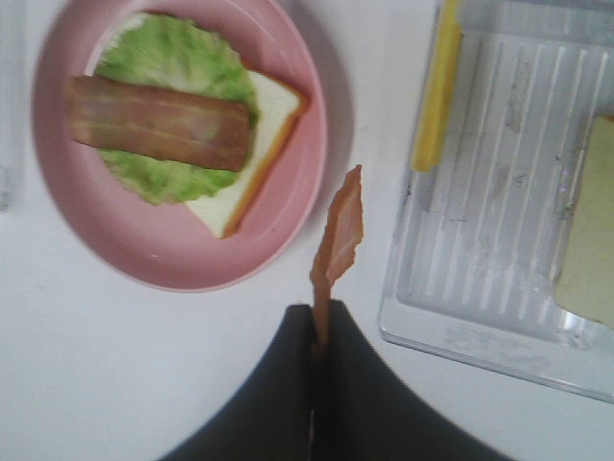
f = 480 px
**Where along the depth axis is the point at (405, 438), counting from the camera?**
6.4 centimetres

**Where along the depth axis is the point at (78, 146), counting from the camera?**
33.9 centimetres

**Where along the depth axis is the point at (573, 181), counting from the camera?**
27.8 centimetres

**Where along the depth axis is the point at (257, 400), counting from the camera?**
7.6 centimetres

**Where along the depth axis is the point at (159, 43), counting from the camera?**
29.6 centimetres

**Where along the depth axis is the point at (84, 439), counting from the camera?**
39.3 centimetres

